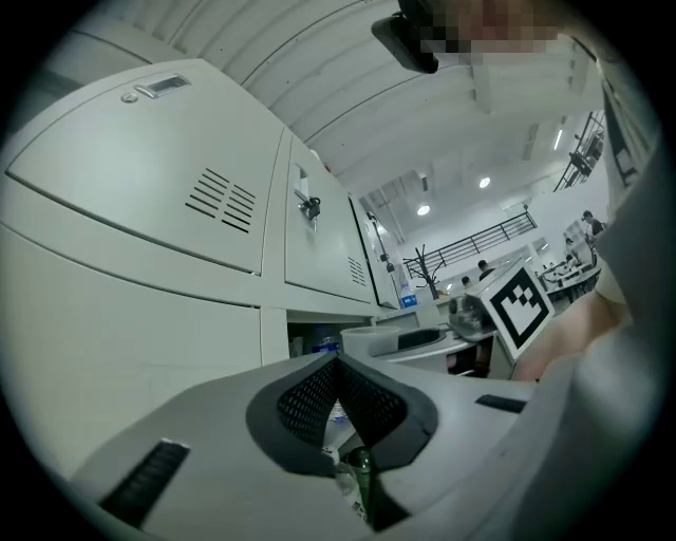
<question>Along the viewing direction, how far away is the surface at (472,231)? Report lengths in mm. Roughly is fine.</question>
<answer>Approximately 4650 millimetres.</answer>
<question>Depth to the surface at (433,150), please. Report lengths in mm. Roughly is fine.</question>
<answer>About 1135 millimetres.</answer>
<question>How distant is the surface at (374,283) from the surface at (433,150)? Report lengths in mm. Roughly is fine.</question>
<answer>approx 1556 millimetres</answer>
